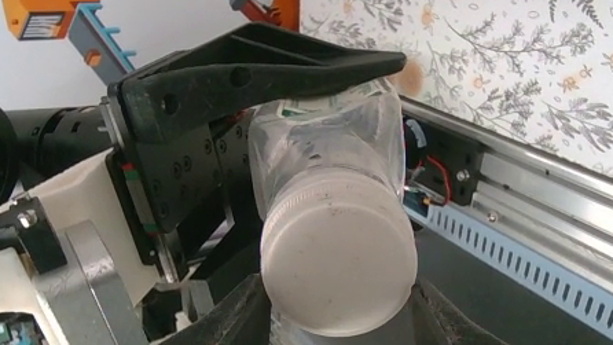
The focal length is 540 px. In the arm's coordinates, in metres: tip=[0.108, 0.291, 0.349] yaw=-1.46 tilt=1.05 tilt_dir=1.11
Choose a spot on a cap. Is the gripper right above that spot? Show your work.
Cap: pixel (337, 249)
Going straight down, the gripper lands: right of the image
Offset right in the image ≈ 0.011 m, ignoring height (the point only appears left of the landing spot because of the viewpoint)
Offset up in the image ≈ 0.017 m
Image right, in the arm's axes = (cos(yaw), sin(yaw)) = (cos(-1.46), sin(-1.46)) = (0.111, -0.994)
Image up, in the arm's axes = (-sin(yaw), cos(yaw)) = (0.994, 0.111)
Move = offset right * image right + offset up * image up = 0.011 * (0.111, -0.994) + 0.017 * (0.994, 0.111) = (0.018, -0.009) m
Goal = tip + move = (0.108, 0.291) + (0.018, -0.009) = (0.126, 0.282) m
Distance to move = sqrt(0.018^2 + (-0.009)^2) = 0.02012 m
Lined up (within 0.02 m)? 0.02012 >= 0.02, so no
